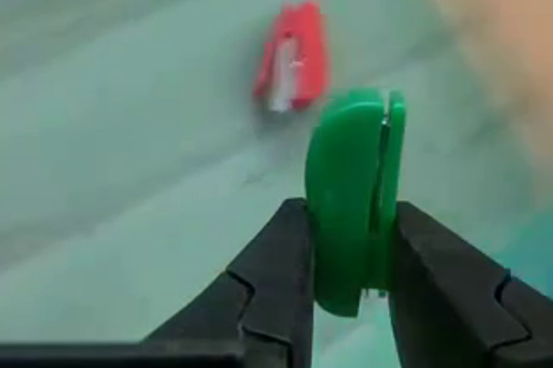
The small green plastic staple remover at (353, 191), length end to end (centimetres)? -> Roughly 3.9 centimetres.
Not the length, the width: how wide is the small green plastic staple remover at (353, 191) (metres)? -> Roughly 0.015 metres.
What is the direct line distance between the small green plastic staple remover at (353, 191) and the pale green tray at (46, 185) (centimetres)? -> Roughly 13.4 centimetres.
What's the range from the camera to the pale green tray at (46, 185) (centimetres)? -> Roughly 19.1 centimetres.
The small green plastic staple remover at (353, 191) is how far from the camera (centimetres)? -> Roughly 9.5 centimetres.
